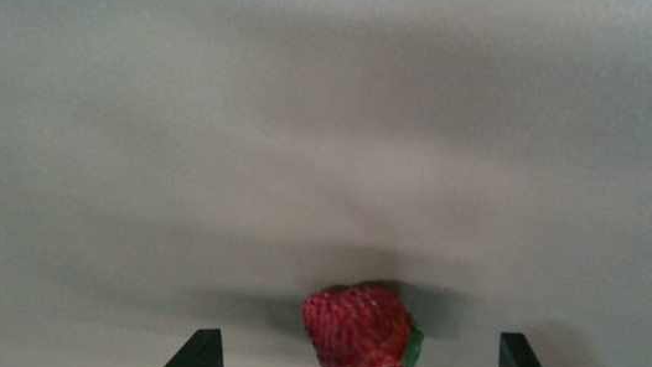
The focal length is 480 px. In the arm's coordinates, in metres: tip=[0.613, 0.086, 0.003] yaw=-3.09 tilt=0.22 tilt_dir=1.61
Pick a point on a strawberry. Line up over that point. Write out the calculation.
Strawberry: pixel (361, 337)
Going straight down, the gripper lands at: (365, 342)
Offset right in the image ≈ 0.000 m
Offset up in the image ≈ 0.017 m
Image right, in the arm's axes = (cos(yaw), sin(yaw)) = (cos(-3.09), sin(-3.09)) = (-0.999, -0.052)
Image up, in the arm's axes = (-sin(yaw), cos(yaw)) = (0.052, -0.999)
Move = offset right * image right + offset up * image up = 0.000 * (-0.999, -0.052) + 0.017 * (0.052, -0.999) = (0.001, -0.017) m
Target = tip + move = (0.613, 0.086) + (0.001, -0.017) = (0.614, 0.069) m
Distance to move = sqrt(0.001^2 + (-0.017)^2) = 0.017 m
Lined up before the move (within 0.02 m)? 0.017 < 0.02, so yes
